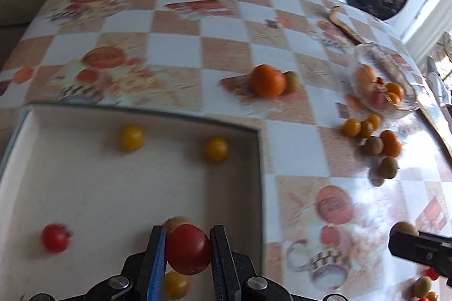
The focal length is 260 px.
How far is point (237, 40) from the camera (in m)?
0.316
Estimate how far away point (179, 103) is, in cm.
25.8
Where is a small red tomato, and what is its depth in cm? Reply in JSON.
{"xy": [55, 237], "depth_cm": 16.6}
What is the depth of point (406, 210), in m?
0.238
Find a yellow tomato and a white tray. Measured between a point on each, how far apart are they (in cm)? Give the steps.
Yellow tomato: pixel (131, 137), depth ~ 21.2 cm
White tray: pixel (255, 174), depth ~ 20.4 cm
Difference in the image plane ~ 10.6 cm
Depth difference = 21.2 - 20.4 = 0.8 cm
Distance = sqrt(difference in the image plane**2 + depth difference**2) = sqrt(10.6**2 + 0.8**2) = 10.6 cm
